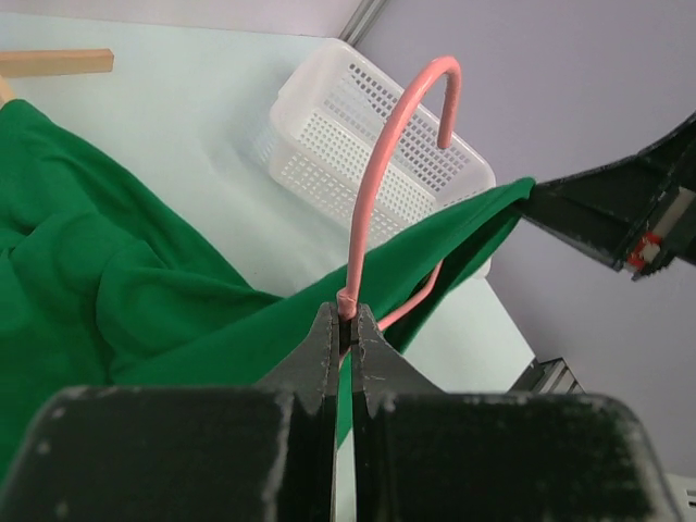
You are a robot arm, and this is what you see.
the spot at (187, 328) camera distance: 14.8 inches
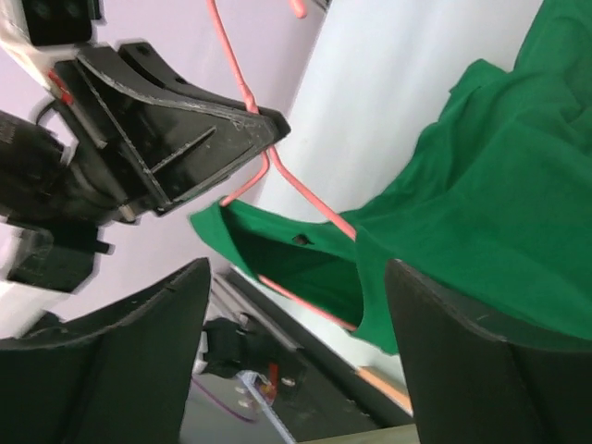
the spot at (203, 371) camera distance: 22.1 inches
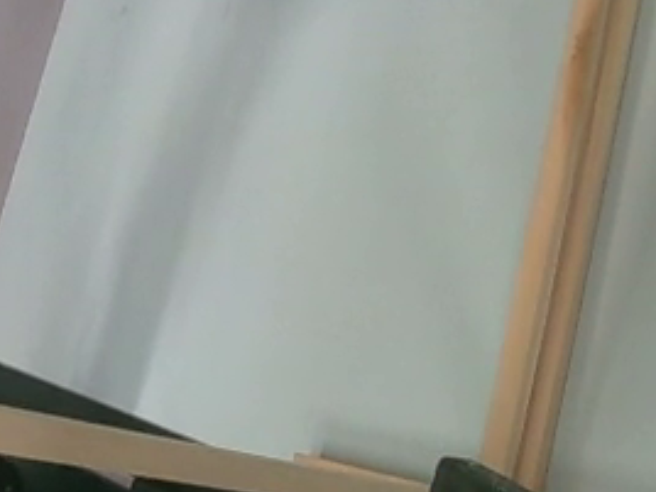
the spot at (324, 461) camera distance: 21.0 inches
